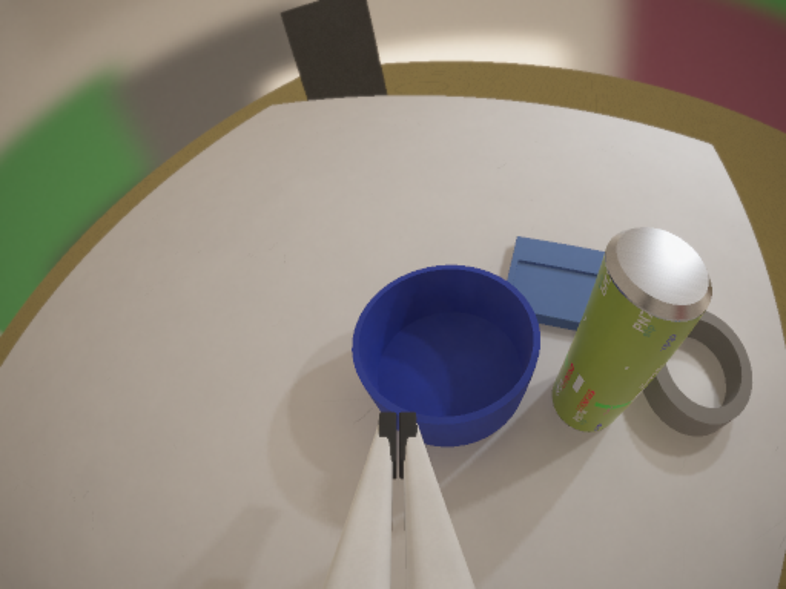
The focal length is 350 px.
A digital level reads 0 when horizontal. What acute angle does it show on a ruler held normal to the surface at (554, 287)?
90°

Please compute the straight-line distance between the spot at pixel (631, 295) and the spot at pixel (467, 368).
14.9 centimetres

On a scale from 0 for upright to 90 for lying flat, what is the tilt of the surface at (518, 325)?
2°

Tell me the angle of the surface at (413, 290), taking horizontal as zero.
89°

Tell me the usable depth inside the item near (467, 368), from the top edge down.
4.8 centimetres

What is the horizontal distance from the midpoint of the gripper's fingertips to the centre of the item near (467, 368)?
7.1 centimetres

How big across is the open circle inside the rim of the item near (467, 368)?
10.9 centimetres

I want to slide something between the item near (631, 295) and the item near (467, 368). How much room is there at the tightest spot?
1.7 centimetres

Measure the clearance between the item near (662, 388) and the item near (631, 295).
2.1 centimetres

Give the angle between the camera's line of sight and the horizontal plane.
48°

